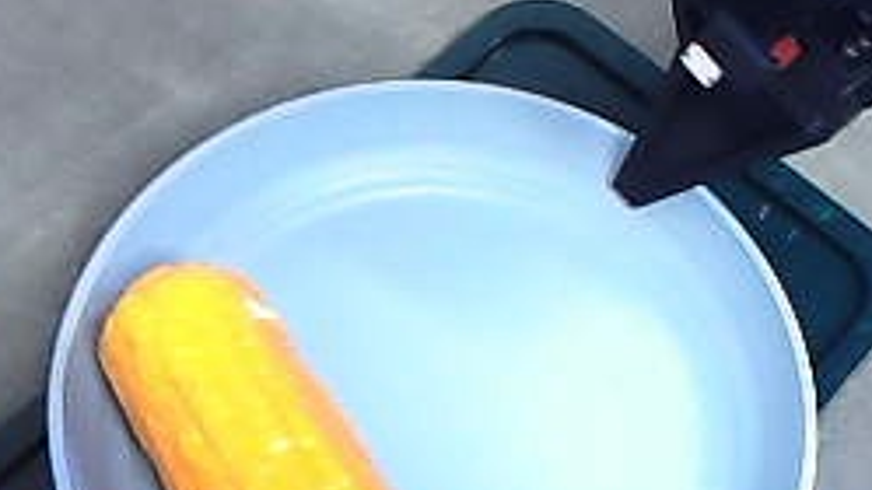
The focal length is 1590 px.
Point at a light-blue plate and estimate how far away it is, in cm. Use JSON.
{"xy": [572, 372], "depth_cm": 47.0}
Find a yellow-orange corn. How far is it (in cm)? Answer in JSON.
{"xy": [267, 477], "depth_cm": 39.9}
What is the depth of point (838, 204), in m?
0.515
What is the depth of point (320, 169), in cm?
47.7
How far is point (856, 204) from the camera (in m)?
0.524
